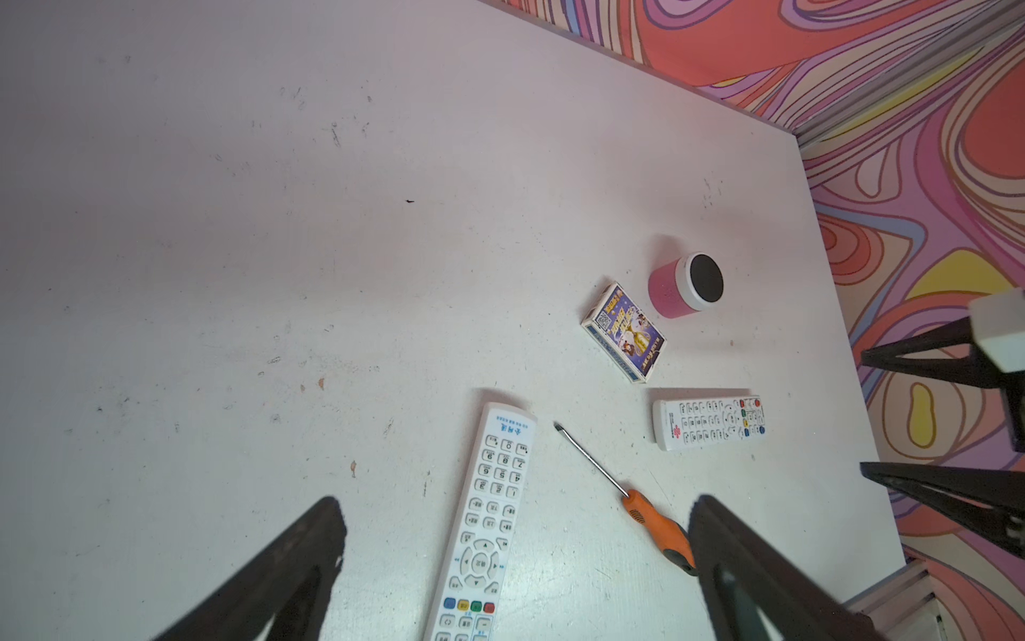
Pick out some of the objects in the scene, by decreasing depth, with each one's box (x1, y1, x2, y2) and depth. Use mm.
pink jar: [649, 253, 723, 318], 393 mm
white remote control: [652, 395, 766, 451], 380 mm
orange screwdriver: [554, 422, 697, 576], 344 mm
white remote control: [423, 403, 537, 641], 261 mm

